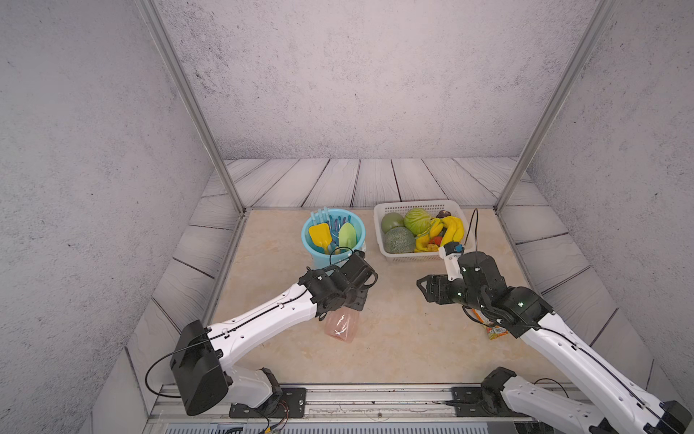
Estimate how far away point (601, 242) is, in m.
0.759
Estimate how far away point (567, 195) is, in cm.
88.1
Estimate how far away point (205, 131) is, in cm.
96.1
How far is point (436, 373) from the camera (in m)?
0.799
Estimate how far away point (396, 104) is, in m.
0.922
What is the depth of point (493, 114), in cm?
94.5
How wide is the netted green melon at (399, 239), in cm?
11.0
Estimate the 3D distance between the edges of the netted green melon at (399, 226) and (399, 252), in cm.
9.7
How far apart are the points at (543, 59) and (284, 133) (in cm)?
85.9
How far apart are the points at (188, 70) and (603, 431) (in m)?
1.304
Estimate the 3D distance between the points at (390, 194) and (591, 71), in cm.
74.1
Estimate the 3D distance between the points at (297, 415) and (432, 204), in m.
0.856
